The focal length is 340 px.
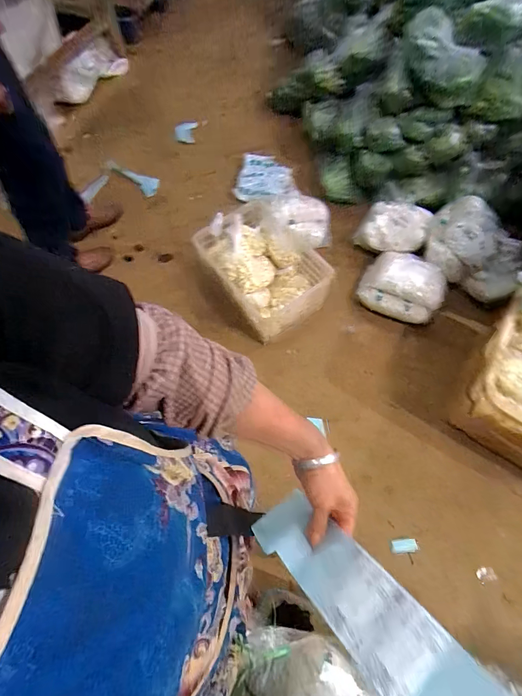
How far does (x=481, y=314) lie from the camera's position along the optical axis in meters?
1.357

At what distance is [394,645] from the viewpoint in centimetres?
28.4

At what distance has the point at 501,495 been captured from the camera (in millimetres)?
1104

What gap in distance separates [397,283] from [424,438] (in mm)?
569

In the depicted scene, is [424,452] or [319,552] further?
[424,452]

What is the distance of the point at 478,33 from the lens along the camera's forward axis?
1.156m

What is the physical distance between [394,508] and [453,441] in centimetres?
30.8

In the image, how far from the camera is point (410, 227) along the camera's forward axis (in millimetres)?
1312

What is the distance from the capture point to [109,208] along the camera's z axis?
176.4 centimetres

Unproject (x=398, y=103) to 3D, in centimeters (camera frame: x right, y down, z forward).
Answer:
(54.1, -96.1, 133.0)

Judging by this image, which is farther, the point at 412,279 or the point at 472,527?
the point at 412,279

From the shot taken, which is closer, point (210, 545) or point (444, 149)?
point (210, 545)

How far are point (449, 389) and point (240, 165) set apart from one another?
4.419 ft

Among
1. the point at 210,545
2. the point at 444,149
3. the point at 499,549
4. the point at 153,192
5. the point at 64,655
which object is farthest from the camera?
the point at 153,192

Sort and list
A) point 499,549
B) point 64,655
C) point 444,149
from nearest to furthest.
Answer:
point 64,655, point 499,549, point 444,149

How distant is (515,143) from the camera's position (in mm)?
1287

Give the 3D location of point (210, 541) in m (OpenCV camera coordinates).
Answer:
(-0.054, 0.207, 0.363)

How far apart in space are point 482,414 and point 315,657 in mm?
832

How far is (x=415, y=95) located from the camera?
129.8 centimetres

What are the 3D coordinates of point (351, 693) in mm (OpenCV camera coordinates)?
(120, 458, 449)

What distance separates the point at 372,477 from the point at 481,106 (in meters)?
1.376

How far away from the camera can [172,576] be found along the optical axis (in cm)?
21.1

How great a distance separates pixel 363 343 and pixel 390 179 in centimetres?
74.2
